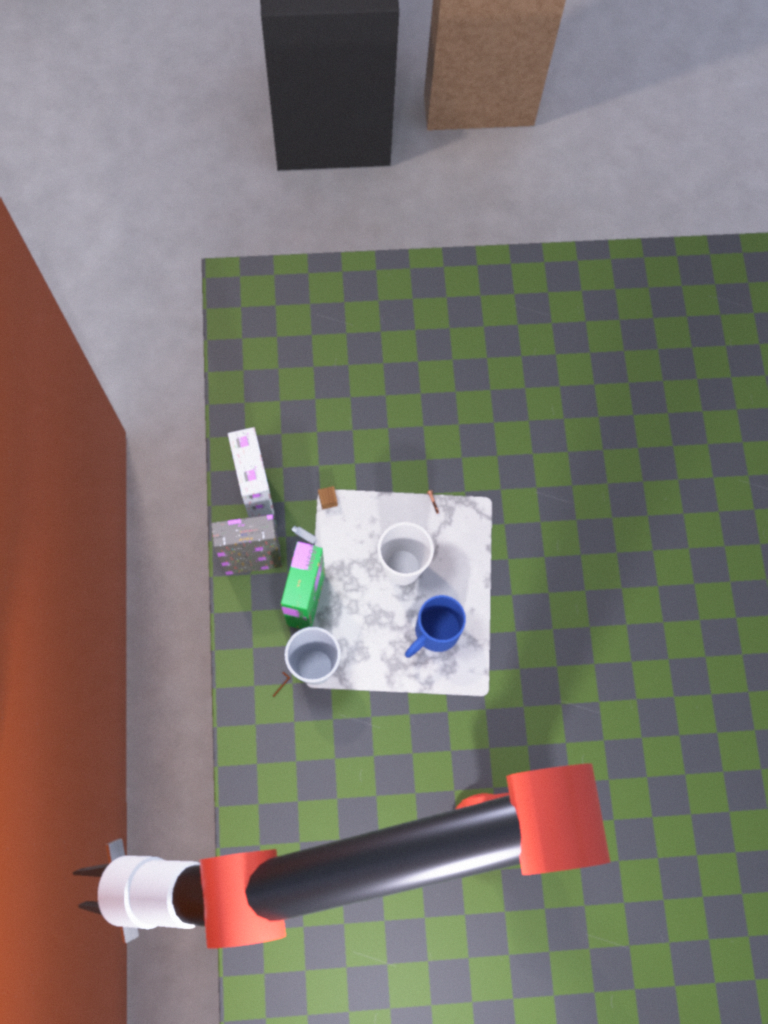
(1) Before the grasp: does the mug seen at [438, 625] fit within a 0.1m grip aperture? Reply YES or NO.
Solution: YES.
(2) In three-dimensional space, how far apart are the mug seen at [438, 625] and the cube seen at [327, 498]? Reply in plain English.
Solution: The cube seen at [327, 498] lies at a distance from the mug seen at [438, 625] of about 0.26m.
